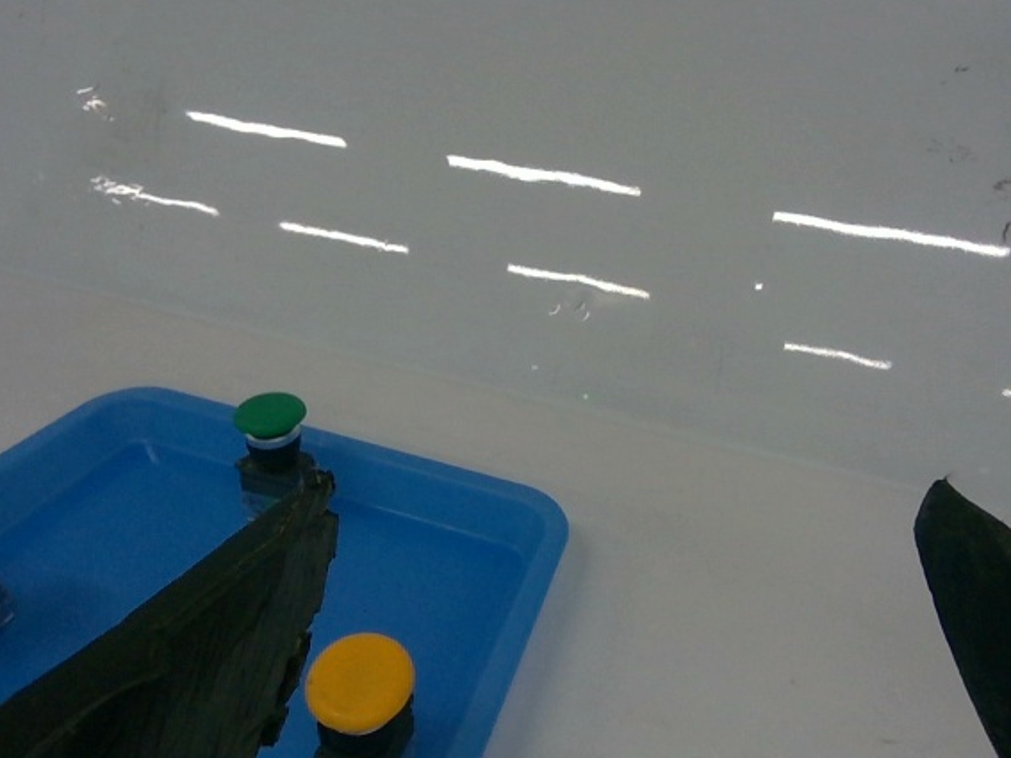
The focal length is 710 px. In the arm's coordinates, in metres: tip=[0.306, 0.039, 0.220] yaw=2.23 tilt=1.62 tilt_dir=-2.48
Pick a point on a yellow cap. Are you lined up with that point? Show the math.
Yellow cap: pixel (357, 683)
Spot straight below the gripper: below the picture
Offset right in the picture ≈ -0.069 m
Offset up in the picture ≈ 0.086 m
Picture right, in the arm's axes = (cos(yaw), sin(yaw)) = (cos(2.23), sin(2.23)) = (-0.612, 0.790)
Picture up, in the arm's axes = (-sin(yaw), cos(yaw)) = (-0.790, -0.612)
Move = offset right × picture right + offset up × picture up = -0.069 × (-0.612, 0.790) + 0.086 × (-0.790, -0.612) = (-0.026, -0.107) m
New position = tip + move = (0.306, 0.039) + (-0.026, -0.107) = (0.280, -0.068) m
Distance to move = √((-0.026)² + (-0.107)²) = 0.110 m
Lined up (within 0.02 m)? 0.110 ≥ 0.02, so no
